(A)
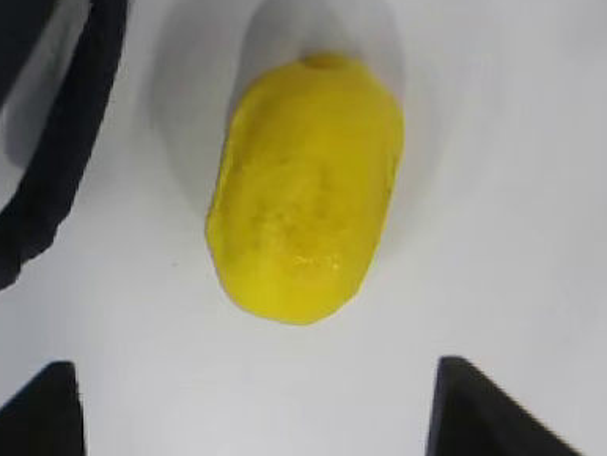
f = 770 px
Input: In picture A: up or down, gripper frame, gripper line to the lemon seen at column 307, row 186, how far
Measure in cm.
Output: 0.7 centimetres up
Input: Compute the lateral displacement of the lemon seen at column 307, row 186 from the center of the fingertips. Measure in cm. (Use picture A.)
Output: 1.6 centimetres right
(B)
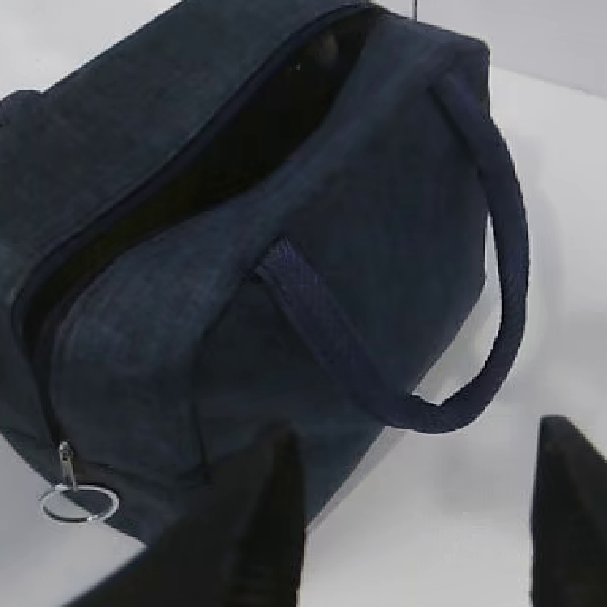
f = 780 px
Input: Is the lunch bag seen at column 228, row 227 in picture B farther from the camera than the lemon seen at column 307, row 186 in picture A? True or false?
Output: True
